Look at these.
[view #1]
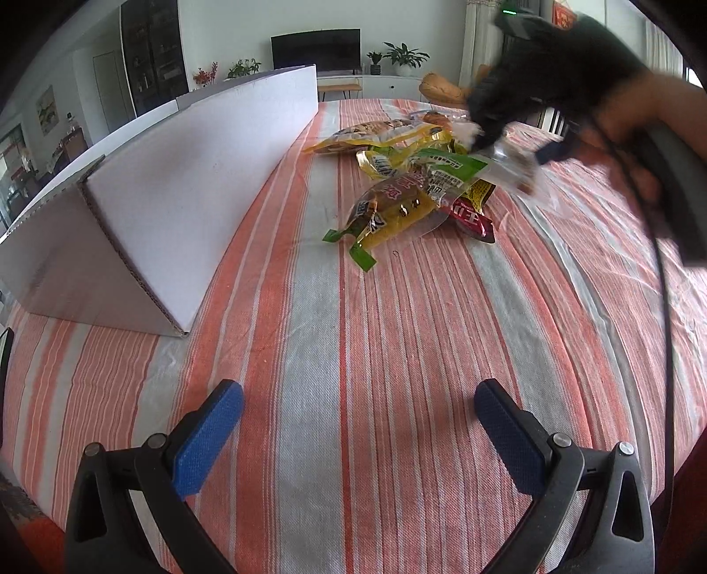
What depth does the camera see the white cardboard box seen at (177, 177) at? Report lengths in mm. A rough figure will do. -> 107 millimetres
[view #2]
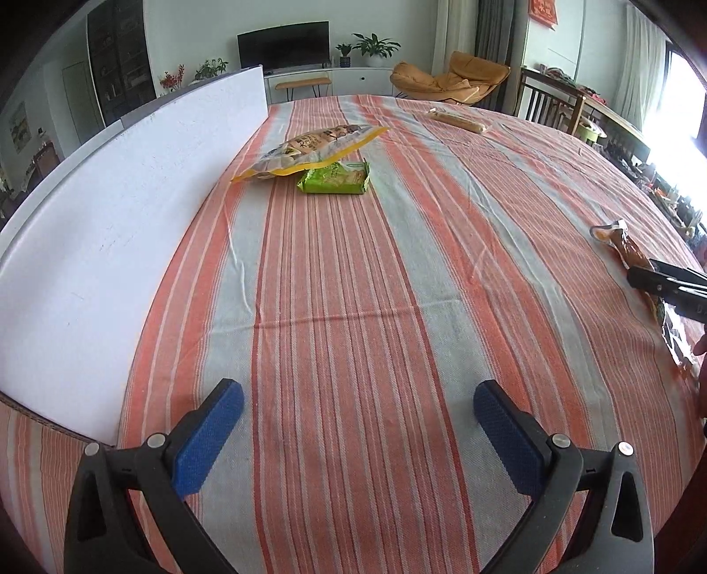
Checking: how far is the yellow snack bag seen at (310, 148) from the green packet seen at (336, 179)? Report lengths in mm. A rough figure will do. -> 36 millimetres
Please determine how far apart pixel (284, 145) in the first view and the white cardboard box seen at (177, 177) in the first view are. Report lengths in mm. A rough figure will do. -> 204 millimetres
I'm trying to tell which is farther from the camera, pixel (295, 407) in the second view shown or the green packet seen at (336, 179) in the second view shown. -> the green packet seen at (336, 179) in the second view shown
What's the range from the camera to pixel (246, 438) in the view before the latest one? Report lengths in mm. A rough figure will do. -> 101 millimetres
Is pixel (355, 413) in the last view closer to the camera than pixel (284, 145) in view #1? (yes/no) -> yes
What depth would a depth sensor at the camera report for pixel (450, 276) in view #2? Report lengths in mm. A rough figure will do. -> 150 millimetres
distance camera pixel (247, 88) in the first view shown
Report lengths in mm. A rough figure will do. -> 153 millimetres
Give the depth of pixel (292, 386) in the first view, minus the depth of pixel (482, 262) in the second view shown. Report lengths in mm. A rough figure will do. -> -40 millimetres
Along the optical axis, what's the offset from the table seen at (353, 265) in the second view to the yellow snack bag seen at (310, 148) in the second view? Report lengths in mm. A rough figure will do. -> 38 millimetres
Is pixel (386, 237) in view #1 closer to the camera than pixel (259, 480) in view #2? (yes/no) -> no
